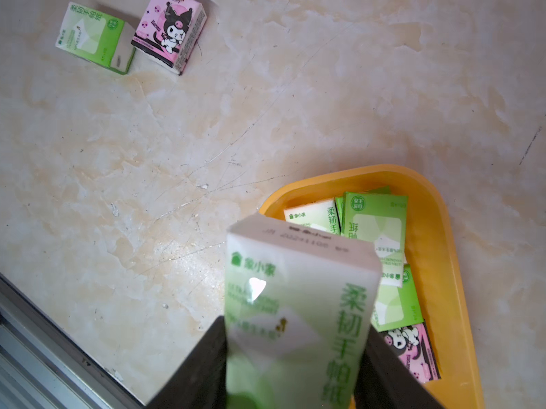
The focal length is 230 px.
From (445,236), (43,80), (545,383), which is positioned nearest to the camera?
(445,236)

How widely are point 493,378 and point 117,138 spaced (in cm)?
49.5

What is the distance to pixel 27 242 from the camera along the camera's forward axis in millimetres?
317

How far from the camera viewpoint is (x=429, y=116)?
240mm

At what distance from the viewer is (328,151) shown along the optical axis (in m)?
0.26

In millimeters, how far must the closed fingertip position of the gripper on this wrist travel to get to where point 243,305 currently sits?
30

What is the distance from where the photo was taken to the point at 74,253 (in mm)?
306

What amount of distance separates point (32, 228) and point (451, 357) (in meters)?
0.49

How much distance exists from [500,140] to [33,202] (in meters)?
0.56

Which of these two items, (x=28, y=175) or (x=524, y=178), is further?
(x=28, y=175)

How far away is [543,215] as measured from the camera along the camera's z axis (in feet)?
0.73

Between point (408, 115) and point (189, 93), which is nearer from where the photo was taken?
point (408, 115)

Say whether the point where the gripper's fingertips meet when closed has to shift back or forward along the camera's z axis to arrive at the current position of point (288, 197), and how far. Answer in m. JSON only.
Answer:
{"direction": "forward", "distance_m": 0.113}

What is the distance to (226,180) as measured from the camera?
0.900 ft

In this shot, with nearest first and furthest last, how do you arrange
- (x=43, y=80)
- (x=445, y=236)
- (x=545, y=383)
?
(x=445, y=236) → (x=545, y=383) → (x=43, y=80)

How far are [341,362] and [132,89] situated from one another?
0.35m

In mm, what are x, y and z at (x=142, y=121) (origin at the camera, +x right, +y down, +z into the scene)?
(-160, -96, 292)

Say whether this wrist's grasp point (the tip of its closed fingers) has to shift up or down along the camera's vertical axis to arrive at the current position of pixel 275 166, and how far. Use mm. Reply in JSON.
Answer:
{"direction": "up", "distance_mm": 91}

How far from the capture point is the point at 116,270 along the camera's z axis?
0.30 m

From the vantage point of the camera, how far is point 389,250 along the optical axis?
189mm

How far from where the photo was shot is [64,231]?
309 millimetres

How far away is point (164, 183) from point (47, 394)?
293mm

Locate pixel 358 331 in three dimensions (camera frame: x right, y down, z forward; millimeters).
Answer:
(27, 37, 70)

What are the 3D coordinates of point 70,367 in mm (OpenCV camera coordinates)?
(-253, 192, 306)

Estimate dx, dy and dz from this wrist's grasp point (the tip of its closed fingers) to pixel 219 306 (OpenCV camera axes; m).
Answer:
(-0.068, 0.062, 0.179)

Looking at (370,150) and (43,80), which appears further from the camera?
(43,80)

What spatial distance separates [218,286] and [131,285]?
110 mm
